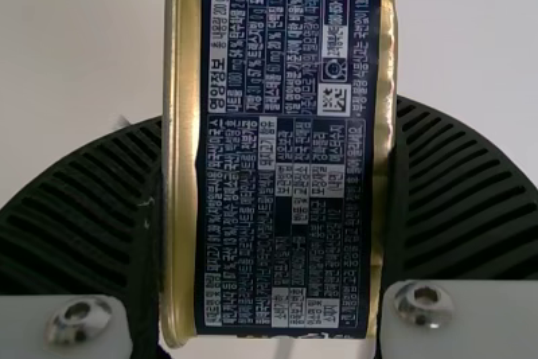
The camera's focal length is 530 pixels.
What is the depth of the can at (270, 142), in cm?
10.6
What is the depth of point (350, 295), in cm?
10.8
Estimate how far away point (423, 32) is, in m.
0.675
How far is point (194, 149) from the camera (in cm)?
10.4
